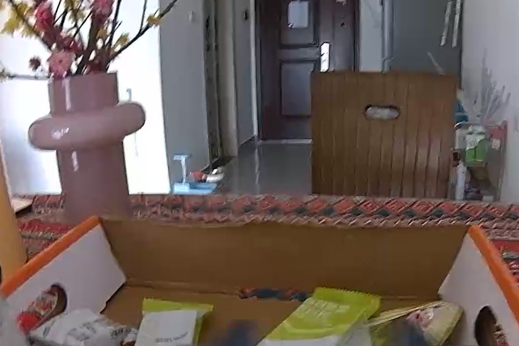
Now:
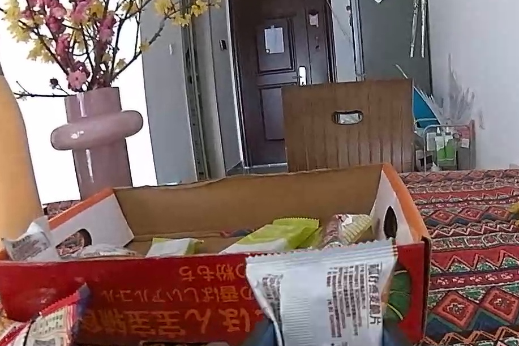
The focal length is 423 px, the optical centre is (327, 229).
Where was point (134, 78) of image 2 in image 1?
[150, 45]
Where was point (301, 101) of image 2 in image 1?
[333, 90]
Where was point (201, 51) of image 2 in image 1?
[222, 20]
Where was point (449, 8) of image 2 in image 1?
out of view
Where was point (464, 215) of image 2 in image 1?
out of view
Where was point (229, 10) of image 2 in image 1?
out of view
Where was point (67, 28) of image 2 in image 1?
out of view
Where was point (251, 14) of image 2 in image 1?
out of view
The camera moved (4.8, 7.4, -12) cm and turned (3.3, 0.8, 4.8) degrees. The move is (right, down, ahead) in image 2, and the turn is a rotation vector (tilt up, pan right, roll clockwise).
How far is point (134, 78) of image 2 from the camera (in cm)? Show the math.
In image 1: (150, 45)
Lens distortion: too large to triangulate
Estimated depth ≈ 257.8 cm
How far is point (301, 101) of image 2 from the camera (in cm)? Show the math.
In image 1: (333, 90)
Lens distortion: too large to triangulate
Estimated depth ≈ 123.1 cm
